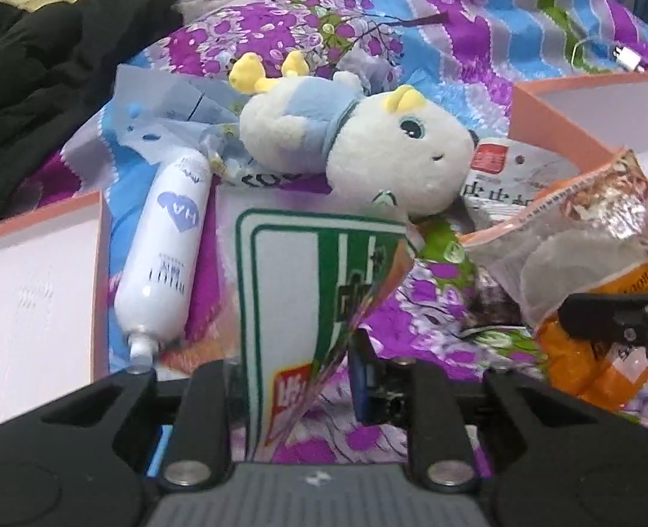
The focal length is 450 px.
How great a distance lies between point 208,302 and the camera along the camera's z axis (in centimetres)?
35.9

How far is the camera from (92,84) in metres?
0.517

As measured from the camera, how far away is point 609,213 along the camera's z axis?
0.156 m

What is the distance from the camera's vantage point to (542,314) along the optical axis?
177 mm

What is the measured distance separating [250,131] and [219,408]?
1.174 ft

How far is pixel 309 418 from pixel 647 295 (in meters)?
0.217

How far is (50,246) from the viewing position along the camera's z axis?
41.8 centimetres

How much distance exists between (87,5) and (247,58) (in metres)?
0.455

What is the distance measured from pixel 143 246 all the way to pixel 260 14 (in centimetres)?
40.1

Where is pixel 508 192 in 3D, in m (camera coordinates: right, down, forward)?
(0.157, -0.059, 0.355)

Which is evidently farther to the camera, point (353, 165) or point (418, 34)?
point (418, 34)

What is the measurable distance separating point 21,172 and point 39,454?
1.762 feet

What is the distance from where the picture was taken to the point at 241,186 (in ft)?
1.537

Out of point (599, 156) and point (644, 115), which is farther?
point (644, 115)

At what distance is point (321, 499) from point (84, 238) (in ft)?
1.466

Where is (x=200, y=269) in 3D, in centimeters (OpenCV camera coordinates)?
(-10.9, 0.6, 38.6)

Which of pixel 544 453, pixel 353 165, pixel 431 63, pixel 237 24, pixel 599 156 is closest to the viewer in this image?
pixel 544 453

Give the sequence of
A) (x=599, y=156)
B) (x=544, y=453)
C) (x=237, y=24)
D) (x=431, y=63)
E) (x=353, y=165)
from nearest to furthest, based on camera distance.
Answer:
(x=544, y=453)
(x=599, y=156)
(x=353, y=165)
(x=237, y=24)
(x=431, y=63)

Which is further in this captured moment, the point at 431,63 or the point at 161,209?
the point at 431,63

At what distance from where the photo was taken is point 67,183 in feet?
1.625

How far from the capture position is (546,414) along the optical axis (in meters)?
0.083

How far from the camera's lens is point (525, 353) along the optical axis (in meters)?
0.293

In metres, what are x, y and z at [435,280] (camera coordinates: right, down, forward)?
(0.091, 0.014, 0.357)
